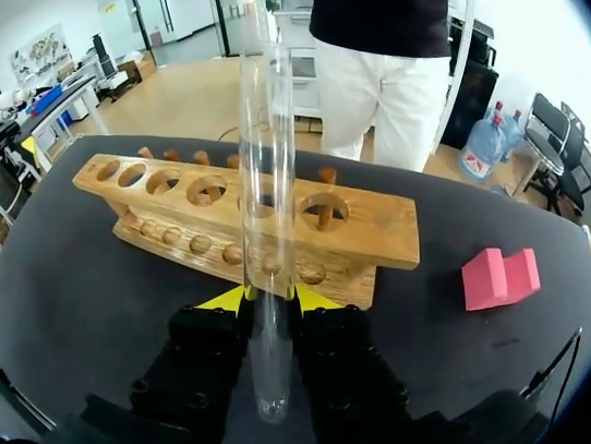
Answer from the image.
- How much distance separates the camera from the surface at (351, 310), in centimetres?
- 8.4 cm
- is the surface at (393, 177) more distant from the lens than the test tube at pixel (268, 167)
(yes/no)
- Yes
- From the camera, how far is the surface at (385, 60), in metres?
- 0.353 m
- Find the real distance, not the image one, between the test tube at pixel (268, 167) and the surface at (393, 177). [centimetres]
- 18.4 cm
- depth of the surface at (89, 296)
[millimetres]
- 149 mm
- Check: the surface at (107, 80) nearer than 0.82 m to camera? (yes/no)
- No
